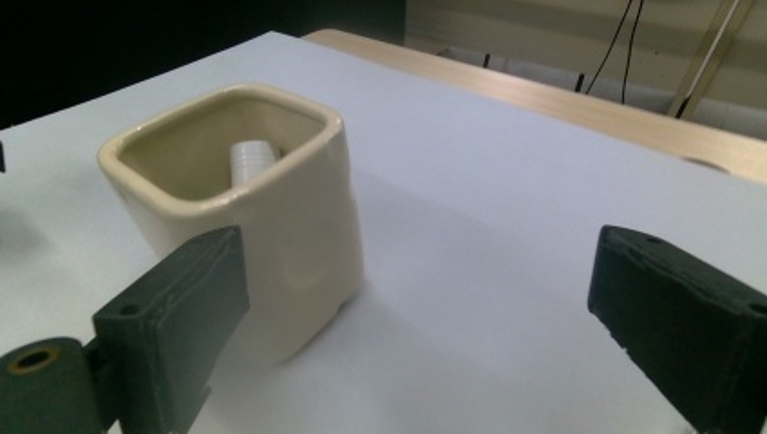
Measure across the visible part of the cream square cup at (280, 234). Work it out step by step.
Real size ≈ 12.3 cm
Edge pixels: (192, 102), (334, 314)
Apparent size = √((334 − 192)² + (314 − 102)²) = 255 px
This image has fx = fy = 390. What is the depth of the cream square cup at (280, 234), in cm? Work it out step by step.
Distance = focal length × real size / apparent size = 390 × 12.3 / 255 = 18.8 cm
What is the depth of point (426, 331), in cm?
20.6
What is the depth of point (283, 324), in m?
0.17
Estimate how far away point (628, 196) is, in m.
0.27
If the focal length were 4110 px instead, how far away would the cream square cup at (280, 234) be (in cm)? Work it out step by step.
Distance = focal length × real size / apparent size = 4110 × 12.3 / 255 = 198.2 cm
